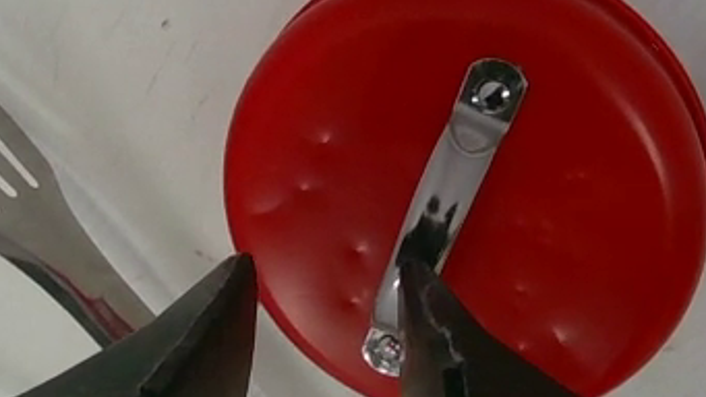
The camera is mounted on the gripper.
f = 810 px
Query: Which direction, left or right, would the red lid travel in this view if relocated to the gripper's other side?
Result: left
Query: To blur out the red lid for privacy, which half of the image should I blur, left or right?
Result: right
